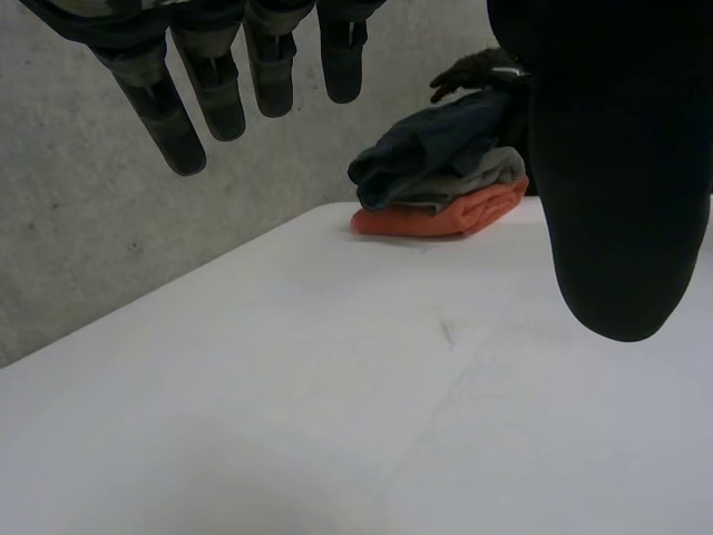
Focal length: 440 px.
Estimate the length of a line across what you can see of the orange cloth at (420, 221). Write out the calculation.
True size ≈ 26.1 cm
Edges: (359, 234), (520, 201)
Size in pixels = √((520 − 359)² + (234 − 201)²) = 164 px
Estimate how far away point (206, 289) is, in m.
0.653
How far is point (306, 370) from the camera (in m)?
0.399
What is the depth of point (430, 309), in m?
0.456
